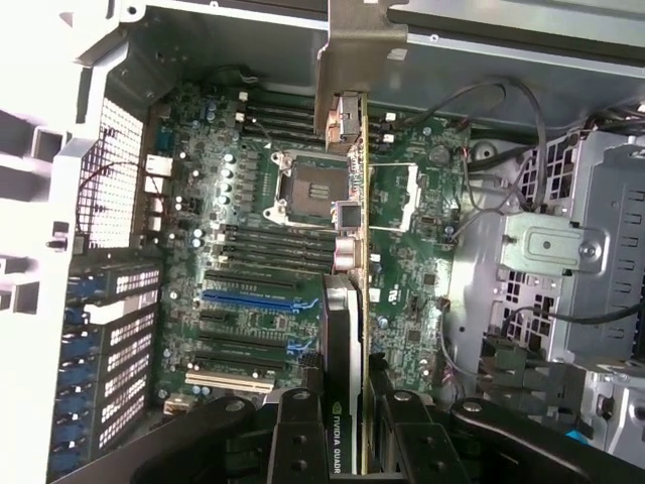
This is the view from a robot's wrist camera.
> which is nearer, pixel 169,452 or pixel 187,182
pixel 169,452
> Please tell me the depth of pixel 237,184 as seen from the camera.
roughly 15.4 inches
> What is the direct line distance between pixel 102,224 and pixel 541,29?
roughly 19.0 inches
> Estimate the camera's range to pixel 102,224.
roughly 12.0 inches
